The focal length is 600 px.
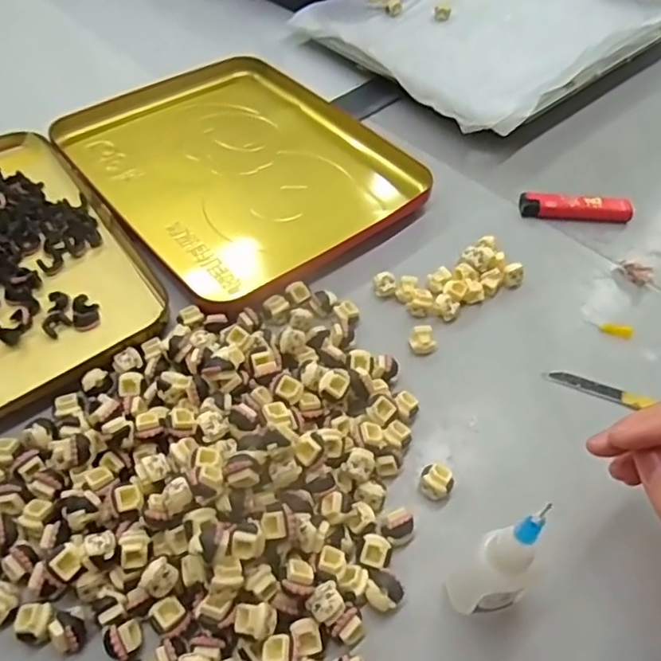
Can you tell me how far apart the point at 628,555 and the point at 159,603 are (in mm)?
214

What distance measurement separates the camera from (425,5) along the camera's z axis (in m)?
0.640

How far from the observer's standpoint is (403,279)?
1.269ft

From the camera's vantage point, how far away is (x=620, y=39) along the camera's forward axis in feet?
1.800

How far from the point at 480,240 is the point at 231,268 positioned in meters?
0.169

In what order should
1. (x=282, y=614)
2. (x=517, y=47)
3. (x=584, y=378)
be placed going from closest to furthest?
(x=282, y=614) → (x=584, y=378) → (x=517, y=47)

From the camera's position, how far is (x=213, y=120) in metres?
0.505

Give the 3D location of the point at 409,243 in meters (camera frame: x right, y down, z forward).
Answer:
(0.055, -0.060, 0.415)

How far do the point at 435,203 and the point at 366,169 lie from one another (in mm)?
60

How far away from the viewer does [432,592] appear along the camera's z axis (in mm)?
279

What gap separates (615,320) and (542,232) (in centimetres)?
8.4

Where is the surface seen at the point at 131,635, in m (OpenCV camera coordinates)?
(-0.085, 0.130, 0.256)

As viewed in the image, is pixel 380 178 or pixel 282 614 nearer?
pixel 282 614

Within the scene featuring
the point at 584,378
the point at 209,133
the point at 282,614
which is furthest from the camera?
the point at 209,133

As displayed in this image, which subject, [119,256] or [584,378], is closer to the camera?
[584,378]

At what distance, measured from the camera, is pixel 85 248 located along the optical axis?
1.329ft

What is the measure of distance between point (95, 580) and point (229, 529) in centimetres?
6.6

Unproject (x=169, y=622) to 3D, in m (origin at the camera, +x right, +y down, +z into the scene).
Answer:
(-0.068, 0.124, 0.255)

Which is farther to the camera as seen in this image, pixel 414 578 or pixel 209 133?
pixel 209 133

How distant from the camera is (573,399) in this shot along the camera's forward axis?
348 millimetres

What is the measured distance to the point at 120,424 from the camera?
0.297 meters

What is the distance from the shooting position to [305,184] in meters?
0.455

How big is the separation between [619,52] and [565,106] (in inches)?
3.41
